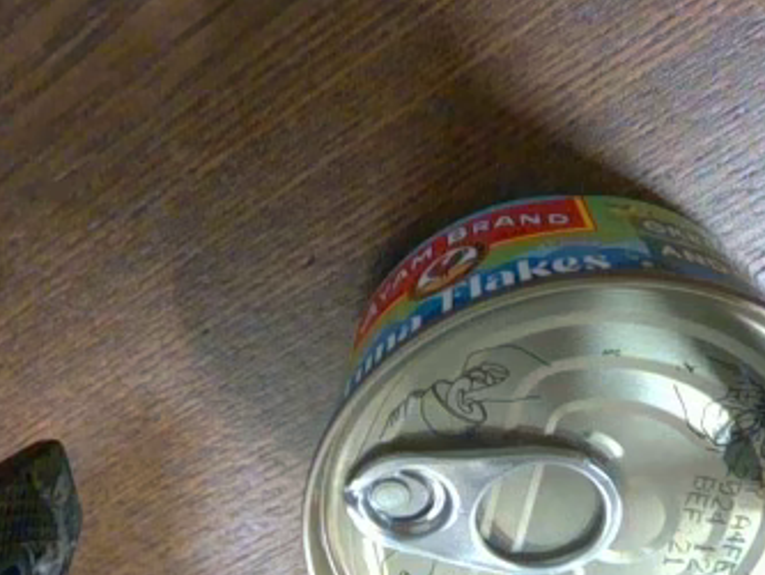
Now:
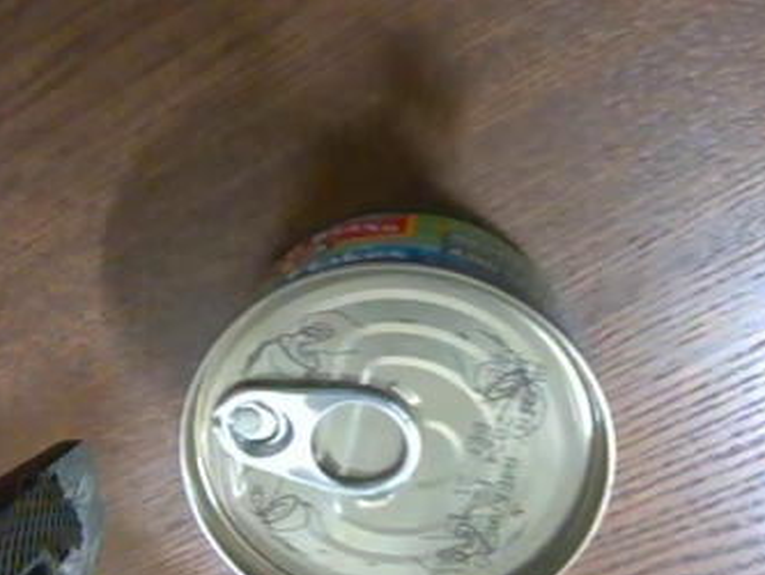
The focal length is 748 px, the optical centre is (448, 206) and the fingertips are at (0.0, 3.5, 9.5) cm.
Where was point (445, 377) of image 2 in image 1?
[660, 421]
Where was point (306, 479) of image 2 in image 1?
[468, 561]
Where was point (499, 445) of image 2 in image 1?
[728, 501]
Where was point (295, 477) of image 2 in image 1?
[453, 559]
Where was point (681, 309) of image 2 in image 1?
out of view
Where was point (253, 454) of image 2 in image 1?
[400, 535]
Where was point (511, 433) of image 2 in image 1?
[744, 486]
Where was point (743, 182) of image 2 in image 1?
out of view
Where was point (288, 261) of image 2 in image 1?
[419, 272]
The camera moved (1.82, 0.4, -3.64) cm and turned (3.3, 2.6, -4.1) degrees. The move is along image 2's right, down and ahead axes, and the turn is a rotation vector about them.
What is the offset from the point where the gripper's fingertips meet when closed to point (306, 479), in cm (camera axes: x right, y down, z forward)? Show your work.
In image 1: (468, 561)
Lens distortion: small
With the camera's turn undone = (468, 561) rotated by (-3.3, -2.6, 4.1) degrees = (406, 615)
Shift in y = 615 - 479 = 136 px
Pixels from centre = 615 - 206 = 409 px
Depth = (focal length · move down - pixels from centre · move ahead) / shift = (748 · 0.4 - 409 · (-3.64)) / 136 = (299.2 - (-1488.76)) / 136 = 1787.96 / 136 = 13.1 cm
Right of the camera = (x - centre x) · depth / focal length = (306 - 448) · 13.1 / 748 = -2.5 cm
Down from the camera = (y - centre y) · depth / focal length = (479 - 206) · 13.1 / 748 = 4.8 cm
From the fingertips = (right, down, depth) - fingertips = (-2.5, 4.8, 13.1) - (0.0, 3.5, 9.5) = (-2.5, 1.3, 3.6) cm
Between the fingers? no
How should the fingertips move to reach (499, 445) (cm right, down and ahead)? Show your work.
In image 1: (728, 501)
Lens distortion: small
With the camera's turn undone = (728, 501) rotated by (-3.3, -2.6, 4.1) degrees = (673, 565)
Shift in x = 673 - 499 = 174 px
Pixels from centre = 673 - 448 = 225 px
Depth = (focal length · move right - pixels from centre · move ahead) / shift = (748 · 1.82 - 225 · (-3.64)) / 174 = (1361.36 - (-819)) / 174 = 2180.36 / 174 = 12.5 cm
Right of the camera = (x - centre x) · depth / focal length = (499 - 448) · 12.5 / 748 = 0.9 cm
Down from the camera = (y - centre y) · depth / focal length = (445 - 206) · 12.5 / 748 = 4.0 cm
From the fingertips = (right, down, depth) - fingertips = (0.9, 4.0, 12.5) - (0.0, 3.5, 9.5) = (0.9, 0.5, 3.0) cm
Between the fingers? no
